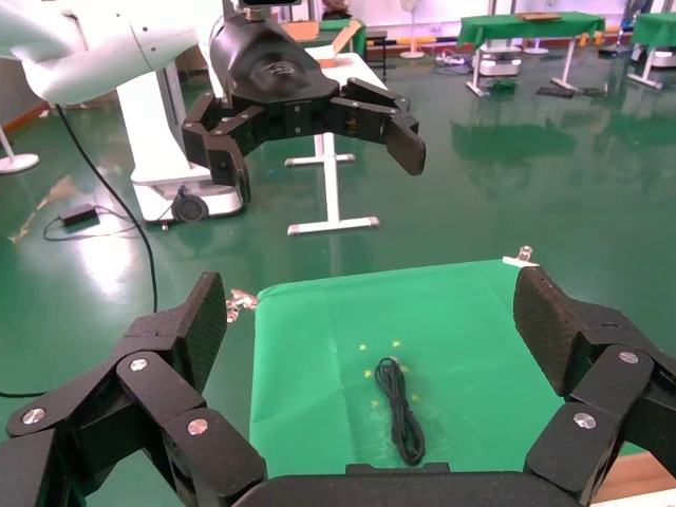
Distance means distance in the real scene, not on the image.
From the point at 669,31 to the point at 566,356 it is 4202 millimetres.
The point at 613,318 sits 115 millimetres from the camera.
distance from the point at 133,425 to the point at 42,429 is roughly 18 millimetres
Checking the point at 214,448 against the point at 566,356, the one with less depth is the point at 214,448.
Of the two, the point at 133,425 and the point at 669,31, the farther is the point at 669,31.
The point at 648,428 sits 96 millimetres from the camera.
Looking through the camera, the point at 42,429 is about 84 millimetres away.
